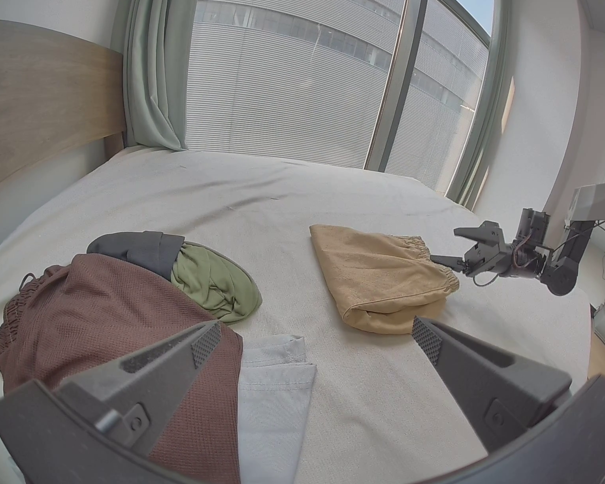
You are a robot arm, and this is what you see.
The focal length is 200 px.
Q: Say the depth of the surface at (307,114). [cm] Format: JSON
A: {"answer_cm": 112.2}
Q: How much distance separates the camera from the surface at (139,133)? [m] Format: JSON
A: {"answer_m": 0.736}
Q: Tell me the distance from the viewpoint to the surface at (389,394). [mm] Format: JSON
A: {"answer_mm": 202}
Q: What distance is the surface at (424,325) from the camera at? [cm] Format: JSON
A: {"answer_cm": 7.8}
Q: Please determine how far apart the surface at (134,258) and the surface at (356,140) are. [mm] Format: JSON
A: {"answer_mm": 1465}
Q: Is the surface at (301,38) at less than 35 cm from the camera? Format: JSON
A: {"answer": false}
